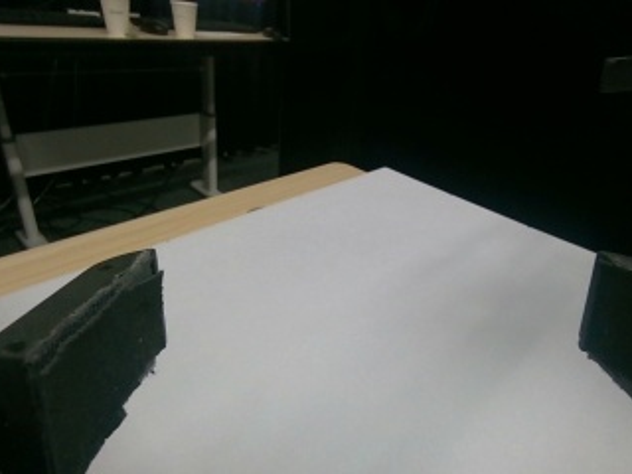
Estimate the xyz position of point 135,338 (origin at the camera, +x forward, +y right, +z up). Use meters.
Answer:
(0.082, -0.034, -0.019)

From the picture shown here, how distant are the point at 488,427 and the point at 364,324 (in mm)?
130

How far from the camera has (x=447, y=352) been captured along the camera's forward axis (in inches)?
14.49

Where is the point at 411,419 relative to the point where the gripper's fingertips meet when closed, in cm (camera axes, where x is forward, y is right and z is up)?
(19.4, 5.5, -12.5)

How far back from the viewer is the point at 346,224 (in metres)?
0.54

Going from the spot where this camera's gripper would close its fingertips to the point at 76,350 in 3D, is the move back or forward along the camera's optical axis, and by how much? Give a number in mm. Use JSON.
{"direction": "back", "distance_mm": 48}

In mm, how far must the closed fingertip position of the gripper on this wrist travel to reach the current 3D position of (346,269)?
347

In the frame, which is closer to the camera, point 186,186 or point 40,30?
point 40,30

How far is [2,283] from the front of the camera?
0.43m

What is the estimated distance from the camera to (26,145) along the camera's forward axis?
1.56 meters

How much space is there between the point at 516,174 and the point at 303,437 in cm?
80.9

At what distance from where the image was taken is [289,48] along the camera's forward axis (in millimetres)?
1623

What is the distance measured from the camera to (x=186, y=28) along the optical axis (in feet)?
4.75

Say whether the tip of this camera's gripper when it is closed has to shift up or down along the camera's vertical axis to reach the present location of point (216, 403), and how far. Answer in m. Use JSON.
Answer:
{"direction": "down", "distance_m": 0.110}

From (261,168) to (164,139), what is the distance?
708 millimetres

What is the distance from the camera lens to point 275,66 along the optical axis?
2585mm

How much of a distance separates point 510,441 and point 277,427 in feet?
0.54

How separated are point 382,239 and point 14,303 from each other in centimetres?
36.9

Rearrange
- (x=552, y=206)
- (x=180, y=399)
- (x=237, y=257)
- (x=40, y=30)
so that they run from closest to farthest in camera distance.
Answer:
1. (x=180, y=399)
2. (x=237, y=257)
3. (x=552, y=206)
4. (x=40, y=30)

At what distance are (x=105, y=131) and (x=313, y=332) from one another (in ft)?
5.43

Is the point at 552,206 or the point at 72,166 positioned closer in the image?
the point at 552,206

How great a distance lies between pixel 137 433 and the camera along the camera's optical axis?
28.1 cm

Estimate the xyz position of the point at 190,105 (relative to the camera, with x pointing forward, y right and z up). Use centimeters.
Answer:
(226.5, -65.2, 68.6)

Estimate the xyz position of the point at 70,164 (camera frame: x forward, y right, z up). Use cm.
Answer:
(168.1, -94.3, 27.7)

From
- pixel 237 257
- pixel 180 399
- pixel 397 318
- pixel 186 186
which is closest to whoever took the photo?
pixel 180 399

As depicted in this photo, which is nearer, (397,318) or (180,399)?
(180,399)

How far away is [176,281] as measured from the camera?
415 millimetres
